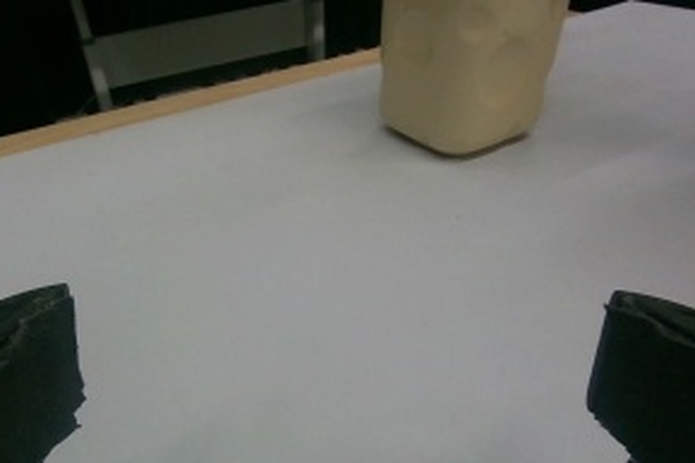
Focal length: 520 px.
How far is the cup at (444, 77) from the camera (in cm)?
30.6
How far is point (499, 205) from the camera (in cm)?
27.9
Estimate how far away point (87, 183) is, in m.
0.328
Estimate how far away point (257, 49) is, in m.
1.731
